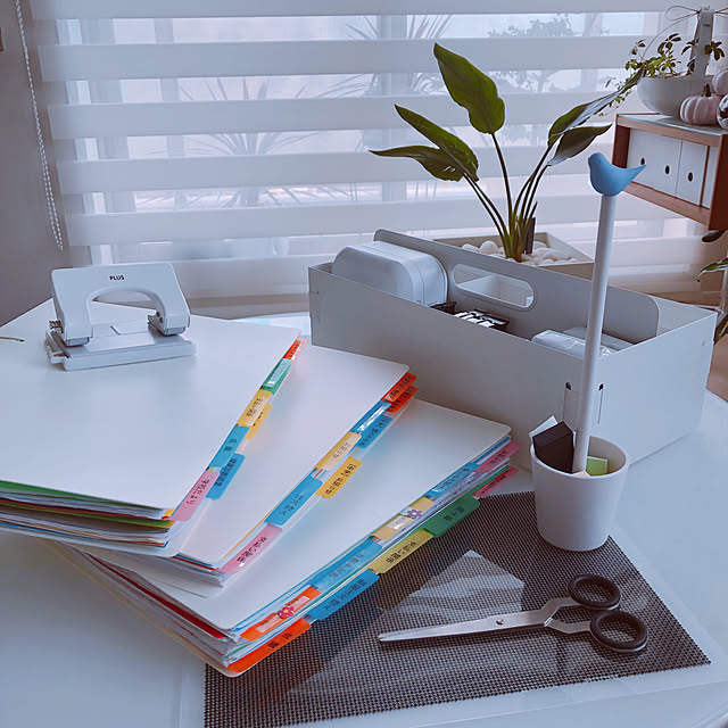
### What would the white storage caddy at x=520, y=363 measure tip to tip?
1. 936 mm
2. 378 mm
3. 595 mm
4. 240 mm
2. 378 mm

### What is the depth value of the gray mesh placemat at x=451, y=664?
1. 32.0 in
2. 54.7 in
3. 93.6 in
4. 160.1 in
1. 32.0 in

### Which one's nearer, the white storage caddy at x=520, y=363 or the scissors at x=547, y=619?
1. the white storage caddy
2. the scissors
2. the scissors

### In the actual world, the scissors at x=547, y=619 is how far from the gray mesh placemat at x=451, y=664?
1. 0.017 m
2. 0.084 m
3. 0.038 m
2. 0.084 m

